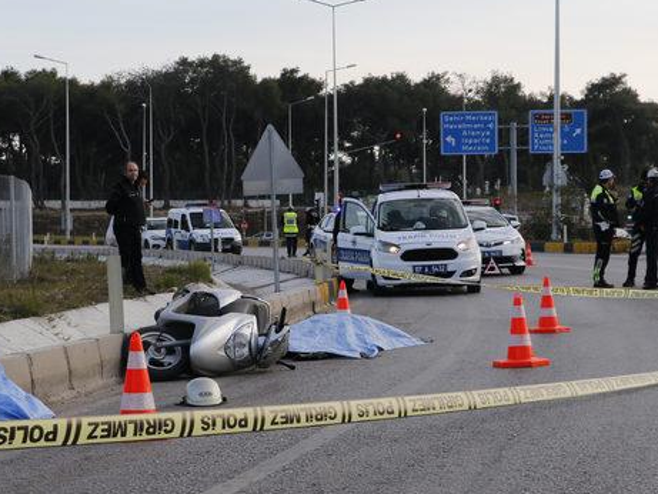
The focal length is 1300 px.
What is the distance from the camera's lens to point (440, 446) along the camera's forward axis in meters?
7.15

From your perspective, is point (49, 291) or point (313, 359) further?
point (49, 291)

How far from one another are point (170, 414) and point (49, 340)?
5.78 m

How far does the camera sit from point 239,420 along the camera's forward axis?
22.3 ft

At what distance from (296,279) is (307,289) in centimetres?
734

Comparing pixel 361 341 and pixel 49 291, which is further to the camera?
pixel 49 291

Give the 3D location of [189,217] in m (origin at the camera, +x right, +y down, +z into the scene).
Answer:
(-4.58, -0.96, 42.47)

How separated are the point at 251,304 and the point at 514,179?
4902 centimetres

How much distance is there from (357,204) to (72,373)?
13753mm

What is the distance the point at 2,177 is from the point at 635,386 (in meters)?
13.3

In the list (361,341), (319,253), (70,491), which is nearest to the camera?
(70,491)

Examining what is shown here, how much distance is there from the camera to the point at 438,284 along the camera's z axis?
68.6ft

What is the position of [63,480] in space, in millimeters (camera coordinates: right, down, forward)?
(-1313, 1155, 6440)

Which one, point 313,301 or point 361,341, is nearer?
point 361,341

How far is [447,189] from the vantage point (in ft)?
78.8

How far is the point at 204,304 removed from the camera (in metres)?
10.9

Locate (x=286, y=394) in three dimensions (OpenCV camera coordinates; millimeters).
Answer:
(-315, 1089, 9566)

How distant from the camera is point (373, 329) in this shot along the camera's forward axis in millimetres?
13171

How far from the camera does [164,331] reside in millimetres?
10775

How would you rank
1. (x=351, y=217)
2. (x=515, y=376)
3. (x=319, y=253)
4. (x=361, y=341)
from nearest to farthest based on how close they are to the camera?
(x=515, y=376) → (x=361, y=341) → (x=319, y=253) → (x=351, y=217)

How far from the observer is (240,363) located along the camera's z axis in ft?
35.2

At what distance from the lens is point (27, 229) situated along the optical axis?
22908 mm

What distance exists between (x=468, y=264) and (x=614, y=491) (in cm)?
1522
